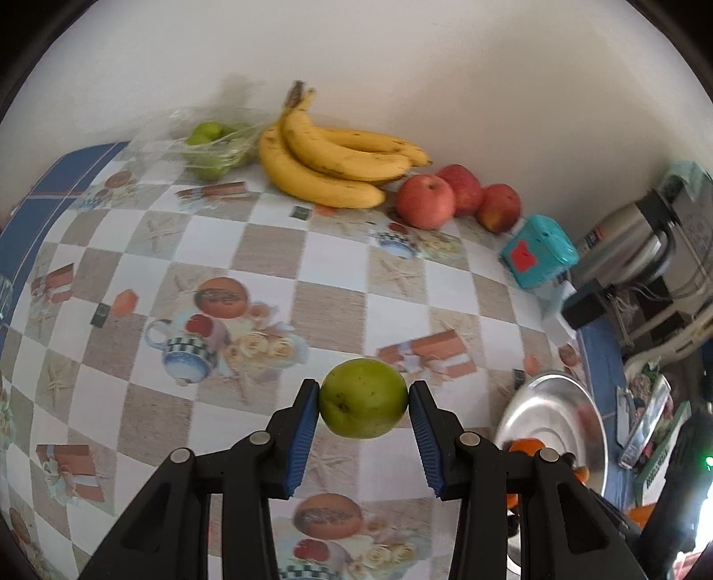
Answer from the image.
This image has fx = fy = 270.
Q1. How far is the point at [291, 209] from the point at [351, 300] in centimetres?
A1. 13.0

Q2. What's the camera's distance to the point at [351, 300] in centimetres?
A2. 25.2

Q3. Which is the far one, the point at [352, 147] or the point at [266, 302]?
A3. point at [352, 147]

